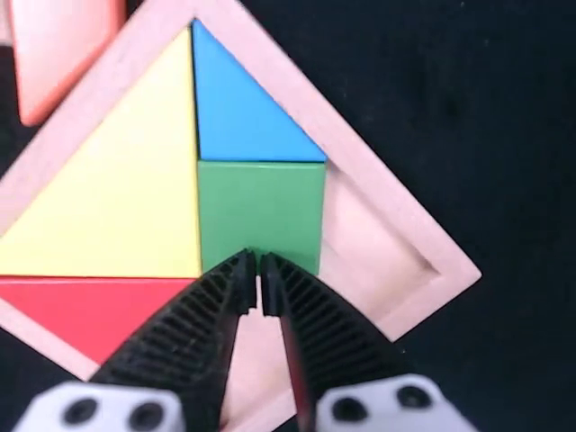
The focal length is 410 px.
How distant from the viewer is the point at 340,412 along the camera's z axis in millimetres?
76

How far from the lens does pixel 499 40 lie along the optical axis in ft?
0.365

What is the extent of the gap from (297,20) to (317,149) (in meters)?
0.034

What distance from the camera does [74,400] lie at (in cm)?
7.5

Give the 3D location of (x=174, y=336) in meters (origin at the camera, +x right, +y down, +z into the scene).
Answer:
(-0.025, 0.029, 0.095)

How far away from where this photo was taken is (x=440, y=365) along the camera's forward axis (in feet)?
0.497

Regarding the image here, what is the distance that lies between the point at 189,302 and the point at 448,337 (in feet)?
0.315

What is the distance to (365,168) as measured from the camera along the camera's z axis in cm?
11.7

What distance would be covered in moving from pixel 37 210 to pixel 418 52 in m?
0.116

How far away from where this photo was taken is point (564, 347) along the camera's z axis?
0.497ft

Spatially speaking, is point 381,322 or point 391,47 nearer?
point 391,47

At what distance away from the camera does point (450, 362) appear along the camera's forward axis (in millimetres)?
151

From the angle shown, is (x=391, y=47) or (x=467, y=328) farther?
(x=467, y=328)

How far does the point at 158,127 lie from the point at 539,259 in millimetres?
128

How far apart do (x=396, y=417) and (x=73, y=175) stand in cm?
10.0

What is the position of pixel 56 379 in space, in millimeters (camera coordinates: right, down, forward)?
(-81, 61, 146)

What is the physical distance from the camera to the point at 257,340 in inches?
5.54

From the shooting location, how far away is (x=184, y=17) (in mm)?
102

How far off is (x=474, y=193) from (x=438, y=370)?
0.228 ft

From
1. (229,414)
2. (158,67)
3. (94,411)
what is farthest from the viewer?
(229,414)

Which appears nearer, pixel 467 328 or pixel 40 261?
pixel 40 261

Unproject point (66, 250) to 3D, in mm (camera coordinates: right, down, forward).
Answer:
(-65, 12, 123)

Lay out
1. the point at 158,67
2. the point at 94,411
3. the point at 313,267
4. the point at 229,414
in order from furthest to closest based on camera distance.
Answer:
the point at 229,414
the point at 313,267
the point at 158,67
the point at 94,411
